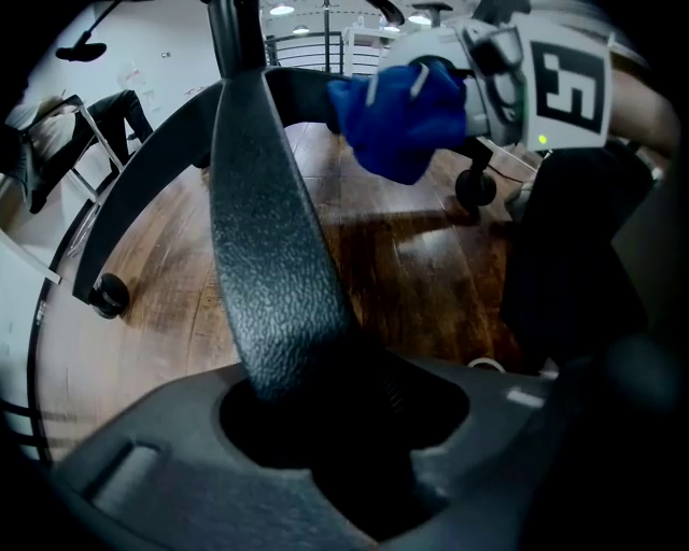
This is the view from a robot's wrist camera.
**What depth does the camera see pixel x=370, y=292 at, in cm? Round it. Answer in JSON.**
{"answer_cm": 16}

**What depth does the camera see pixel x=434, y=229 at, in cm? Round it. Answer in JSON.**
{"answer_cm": 20}

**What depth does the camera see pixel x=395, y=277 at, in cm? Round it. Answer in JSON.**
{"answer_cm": 17}

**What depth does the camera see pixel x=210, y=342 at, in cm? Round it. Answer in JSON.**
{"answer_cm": 13}

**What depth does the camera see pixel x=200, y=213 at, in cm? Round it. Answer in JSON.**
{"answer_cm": 22}

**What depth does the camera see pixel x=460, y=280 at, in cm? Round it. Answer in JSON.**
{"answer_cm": 17}

